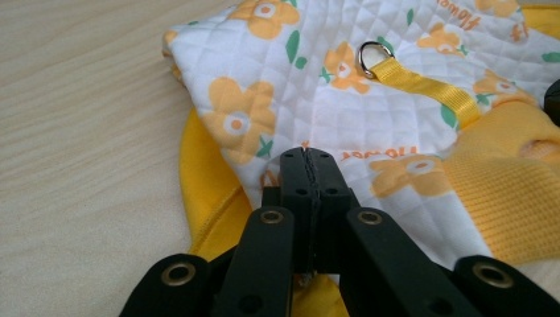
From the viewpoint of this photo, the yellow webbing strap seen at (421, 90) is 0.119 m away.
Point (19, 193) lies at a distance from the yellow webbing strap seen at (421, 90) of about 0.165 m.
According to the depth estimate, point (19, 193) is 0.110 m from the camera.
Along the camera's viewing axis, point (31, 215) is 0.106 m out.
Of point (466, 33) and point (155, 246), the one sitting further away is point (466, 33).
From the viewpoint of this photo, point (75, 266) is 0.100 m away.
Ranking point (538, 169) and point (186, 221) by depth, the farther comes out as point (186, 221).
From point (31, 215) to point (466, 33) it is 0.230 m.
